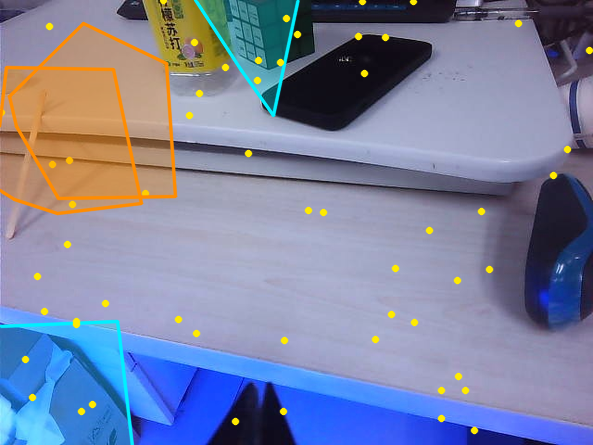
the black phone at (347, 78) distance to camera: 0.356 m
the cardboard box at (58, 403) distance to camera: 0.719 m
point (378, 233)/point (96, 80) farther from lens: point (96, 80)
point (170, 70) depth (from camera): 0.370 m
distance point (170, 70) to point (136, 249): 0.161 m
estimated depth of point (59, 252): 0.330 m
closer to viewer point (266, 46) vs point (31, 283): point (31, 283)
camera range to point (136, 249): 0.325 m
